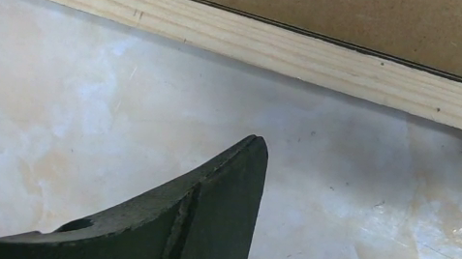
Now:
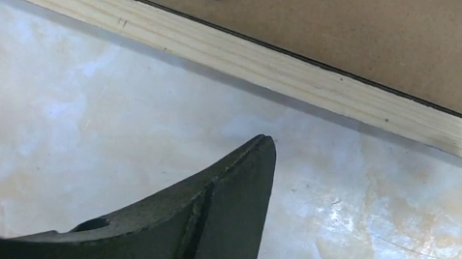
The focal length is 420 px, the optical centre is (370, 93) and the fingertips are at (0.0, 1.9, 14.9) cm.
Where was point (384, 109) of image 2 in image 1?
[434, 97]
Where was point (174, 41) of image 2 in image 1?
[194, 31]
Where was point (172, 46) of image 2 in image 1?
[192, 37]
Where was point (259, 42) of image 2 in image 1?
[287, 26]
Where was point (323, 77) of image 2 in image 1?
[360, 63]
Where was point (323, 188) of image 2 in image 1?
[365, 188]
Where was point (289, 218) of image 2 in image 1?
[326, 218]
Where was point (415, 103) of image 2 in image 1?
out of view
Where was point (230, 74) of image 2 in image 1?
[255, 64]
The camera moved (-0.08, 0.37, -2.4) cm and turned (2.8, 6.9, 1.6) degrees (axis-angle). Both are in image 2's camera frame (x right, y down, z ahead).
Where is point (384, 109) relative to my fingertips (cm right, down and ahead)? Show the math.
In image 1: (434, 97)
Lens distortion: small
With the camera's turn undone = (434, 97) rotated by (-2.8, -6.9, -1.6) degrees = (383, 116)
Parallax in y = 116 − 109 = 7 px, too small to triangulate
Estimated depth ≈ 16.1 cm
Right of the camera = (x − centre x) × depth / focal length = (384 − 370) × 16.1 / 420 = 0.5 cm
Down from the camera = (y − centre y) × depth / focal length = (109 − 93) × 16.1 / 420 = 0.6 cm
From the fingertips = (right, down, depth) − fingertips = (0.5, 0.6, 16.1) − (0.0, 1.9, 14.9) = (0.5, -1.3, 1.2) cm
Would the fingertips close on that exact spot? no
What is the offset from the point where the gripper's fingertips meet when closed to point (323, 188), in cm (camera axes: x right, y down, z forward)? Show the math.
In image 1: (365, 188)
Lens distortion: small
With the camera's turn undone = (365, 188) rotated by (-2.8, -6.9, -1.6) degrees = (317, 212)
Parallax in y = 212 − 188 = 24 px
Pixels from centre = 212 − 93 = 119 px
Depth = (focal length × move down − pixels from centre × move ahead) / parallax = (420 × 0.37 − 119 × (-2.4)) / 24 = (155.4 − (-285.6)) / 24 = 441 / 24 = 18.4 cm
Right of the camera = (x − centre x) × depth / focal length = (323 − 370) × 18.4 / 420 = -2.1 cm
Down from the camera = (y − centre y) × depth / focal length = (188 − 93) × 18.4 / 420 = 4.2 cm
From the fingertips = (right, down, depth) − fingertips = (-2.1, 4.2, 18.4) − (0.0, 1.9, 14.9) = (-2.1, 2.3, 3.5) cm
Would the fingertips close on that exact spot? no
